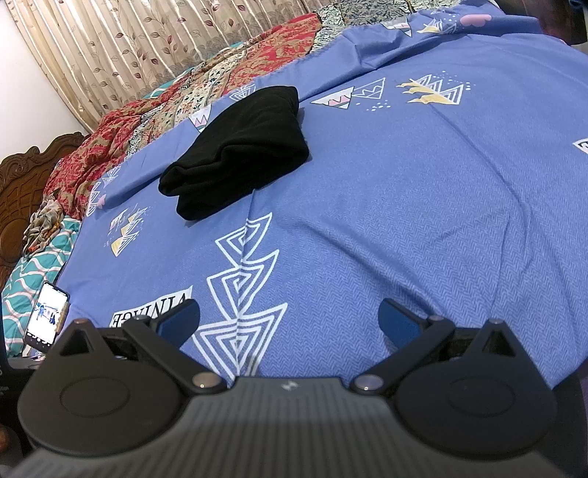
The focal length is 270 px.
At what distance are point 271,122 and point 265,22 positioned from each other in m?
1.092

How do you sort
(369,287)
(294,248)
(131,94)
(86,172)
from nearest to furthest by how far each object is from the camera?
(369,287) → (294,248) → (86,172) → (131,94)

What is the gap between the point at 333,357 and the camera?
7.21 inches

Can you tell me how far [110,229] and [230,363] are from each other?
57.3cm

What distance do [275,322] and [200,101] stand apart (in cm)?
66.6

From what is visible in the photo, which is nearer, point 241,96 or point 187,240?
point 187,240

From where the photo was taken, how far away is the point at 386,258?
0.211 metres

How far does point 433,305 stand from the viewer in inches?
6.68

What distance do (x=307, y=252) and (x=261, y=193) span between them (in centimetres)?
12.5

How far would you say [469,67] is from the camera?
12.87 inches

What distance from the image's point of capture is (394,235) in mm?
221

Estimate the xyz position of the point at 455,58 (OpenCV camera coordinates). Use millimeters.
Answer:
(308, -346, 363)

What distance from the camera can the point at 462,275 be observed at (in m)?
0.171

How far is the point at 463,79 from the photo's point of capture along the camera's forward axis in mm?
313

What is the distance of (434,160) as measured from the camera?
24.8 cm

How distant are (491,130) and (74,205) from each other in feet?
3.876

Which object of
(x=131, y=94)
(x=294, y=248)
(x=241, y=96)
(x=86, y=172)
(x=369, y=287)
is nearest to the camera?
(x=369, y=287)

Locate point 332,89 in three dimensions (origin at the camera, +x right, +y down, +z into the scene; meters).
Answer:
(0.077, -0.292, 0.468)

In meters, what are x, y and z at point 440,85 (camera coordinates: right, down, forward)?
(0.230, -0.241, 0.330)

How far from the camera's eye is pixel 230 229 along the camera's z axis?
330 millimetres

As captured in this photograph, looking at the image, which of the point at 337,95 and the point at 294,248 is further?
the point at 337,95

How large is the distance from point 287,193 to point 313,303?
0.147m

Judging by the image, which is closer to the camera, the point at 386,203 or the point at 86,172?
the point at 386,203
